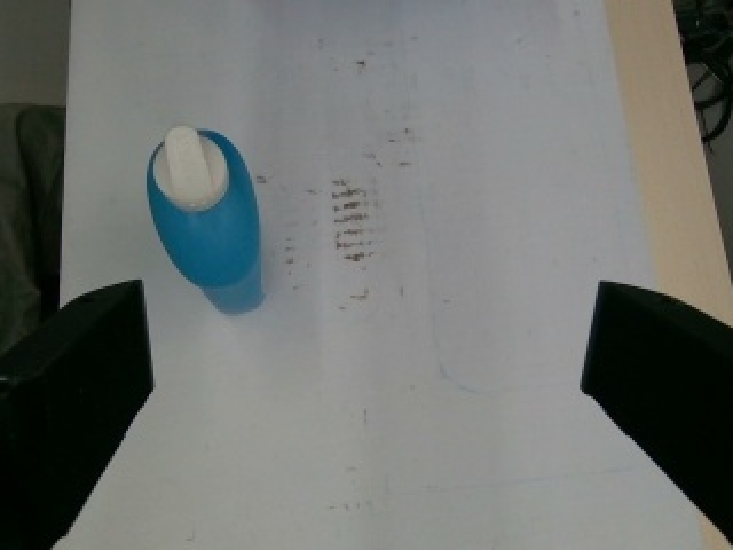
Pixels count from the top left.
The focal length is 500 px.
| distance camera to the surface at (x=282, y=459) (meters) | 0.382 |
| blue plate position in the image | no blue plate visible |
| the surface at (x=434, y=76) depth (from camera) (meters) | 0.463 |
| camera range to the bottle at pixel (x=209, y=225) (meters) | 0.237 |
